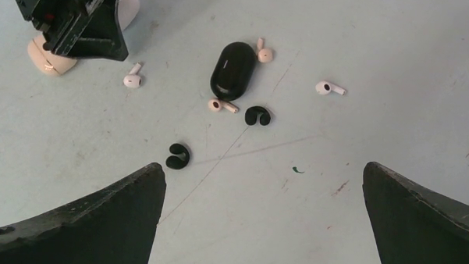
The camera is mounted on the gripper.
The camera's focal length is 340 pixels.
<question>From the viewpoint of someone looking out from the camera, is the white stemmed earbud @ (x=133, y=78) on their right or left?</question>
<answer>Left</answer>
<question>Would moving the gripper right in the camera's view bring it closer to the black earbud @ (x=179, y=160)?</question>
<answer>No</answer>
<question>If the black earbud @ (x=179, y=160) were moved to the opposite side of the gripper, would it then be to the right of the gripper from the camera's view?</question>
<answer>Yes</answer>
